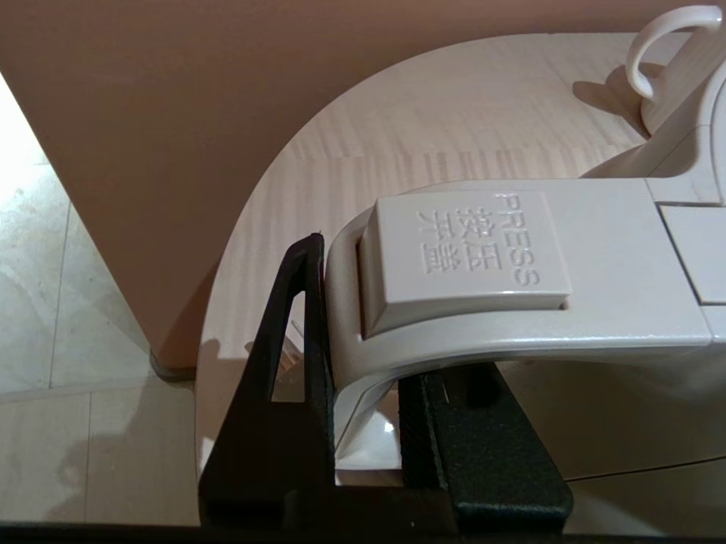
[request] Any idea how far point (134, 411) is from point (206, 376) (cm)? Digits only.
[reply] 82.7
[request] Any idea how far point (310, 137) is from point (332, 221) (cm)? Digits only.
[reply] 6.3
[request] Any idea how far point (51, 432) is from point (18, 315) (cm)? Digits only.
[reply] 27.4
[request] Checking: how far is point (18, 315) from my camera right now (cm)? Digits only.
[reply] 97.2
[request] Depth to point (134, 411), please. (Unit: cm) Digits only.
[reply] 92.5
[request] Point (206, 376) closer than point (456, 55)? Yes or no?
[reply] Yes
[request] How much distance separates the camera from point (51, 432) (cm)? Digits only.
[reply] 88.0
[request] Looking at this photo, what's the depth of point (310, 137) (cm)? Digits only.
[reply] 30.0
